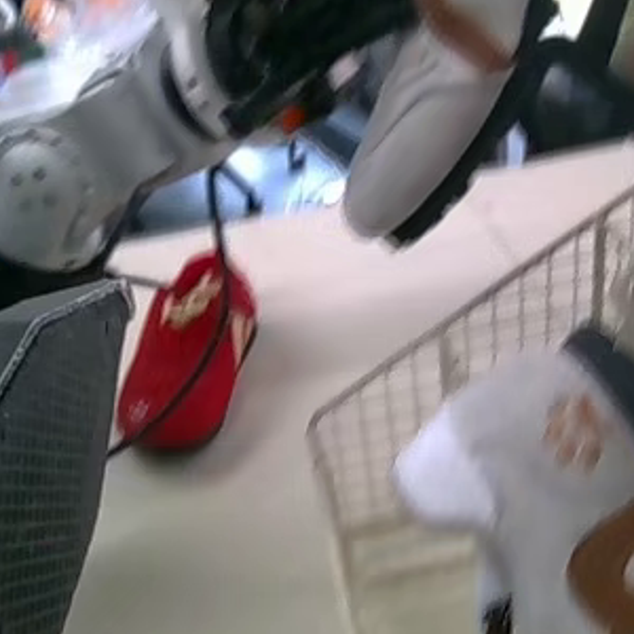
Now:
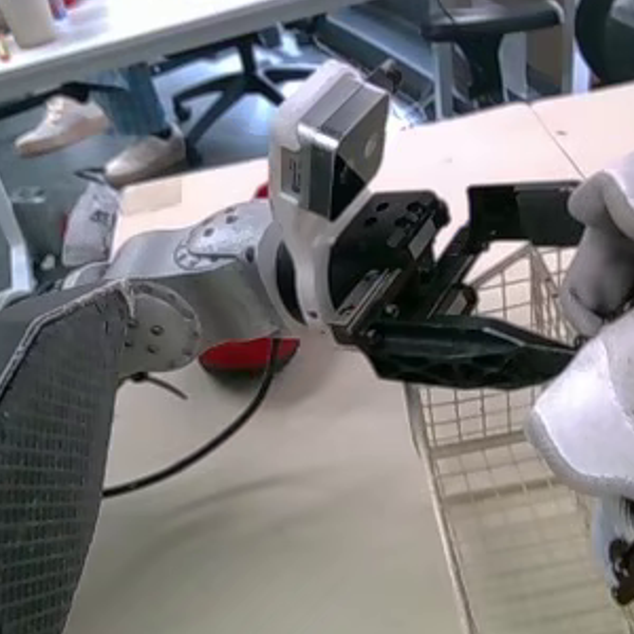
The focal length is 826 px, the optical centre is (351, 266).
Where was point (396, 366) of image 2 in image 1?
moved
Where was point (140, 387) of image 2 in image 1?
hidden
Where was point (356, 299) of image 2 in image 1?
moved
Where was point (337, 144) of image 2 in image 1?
moved
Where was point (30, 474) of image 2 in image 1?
on the gripper
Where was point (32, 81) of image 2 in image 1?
out of view
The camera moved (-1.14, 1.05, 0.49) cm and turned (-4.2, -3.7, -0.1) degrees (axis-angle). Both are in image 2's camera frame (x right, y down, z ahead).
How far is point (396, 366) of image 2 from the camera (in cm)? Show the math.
Same point in image 1: it moved, so can't triangulate
Depth ~ 33.5 cm
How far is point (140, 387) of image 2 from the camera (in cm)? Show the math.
Same point in image 1: hidden, so can't triangulate
Depth ~ 52.9 cm
